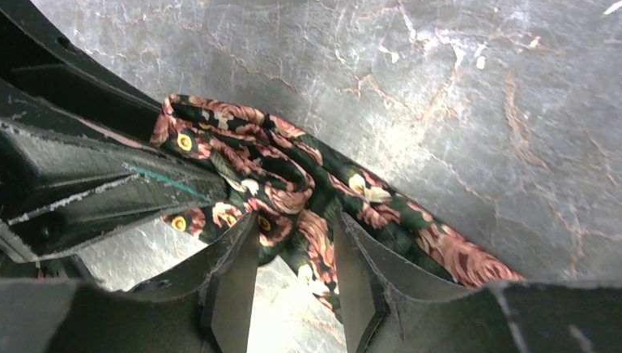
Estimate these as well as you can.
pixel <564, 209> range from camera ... 11.4 cm.
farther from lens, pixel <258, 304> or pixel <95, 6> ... Pixel <95, 6>.
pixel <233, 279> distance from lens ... 8.8 cm.
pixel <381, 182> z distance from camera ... 14.6 cm.
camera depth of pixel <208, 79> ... 19.8 cm.
